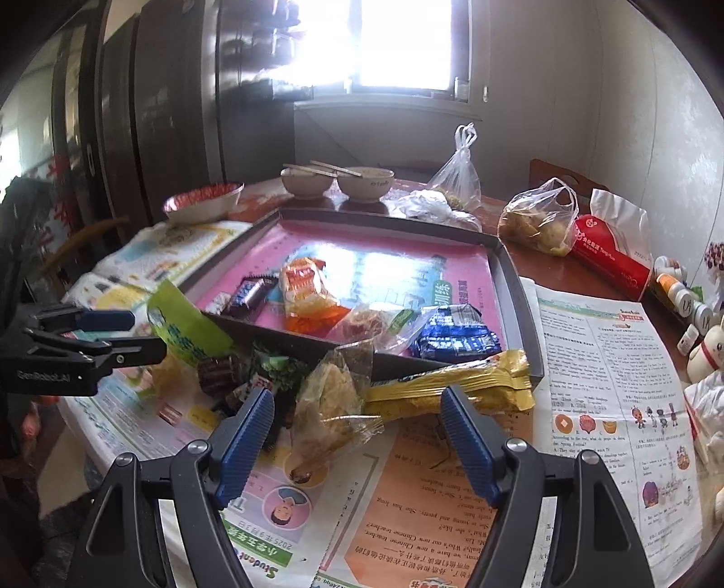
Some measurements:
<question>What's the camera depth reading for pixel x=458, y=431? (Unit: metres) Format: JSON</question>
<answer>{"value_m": 0.092}</answer>
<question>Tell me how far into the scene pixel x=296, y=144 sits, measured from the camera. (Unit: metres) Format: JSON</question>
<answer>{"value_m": 1.237}</answer>
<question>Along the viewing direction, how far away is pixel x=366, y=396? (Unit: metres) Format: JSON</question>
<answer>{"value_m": 0.154}</answer>
